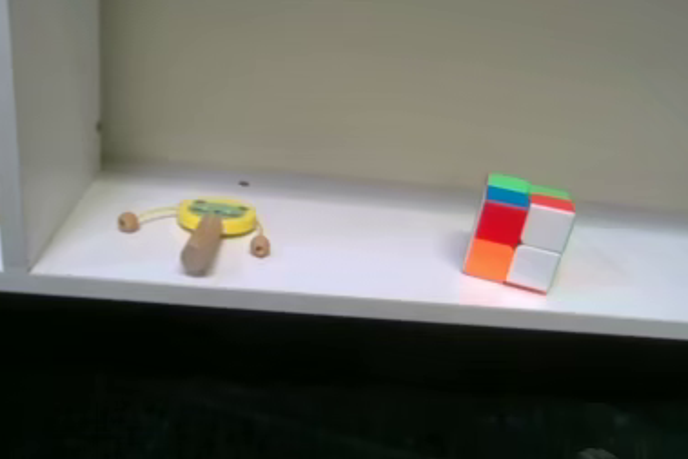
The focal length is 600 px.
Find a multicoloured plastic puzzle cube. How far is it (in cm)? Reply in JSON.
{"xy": [525, 220], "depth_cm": 34.4}
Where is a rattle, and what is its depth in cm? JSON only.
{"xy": [215, 218], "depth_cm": 36.8}
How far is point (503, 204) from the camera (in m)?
0.343
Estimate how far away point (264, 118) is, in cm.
47.3
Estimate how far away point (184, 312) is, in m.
0.448
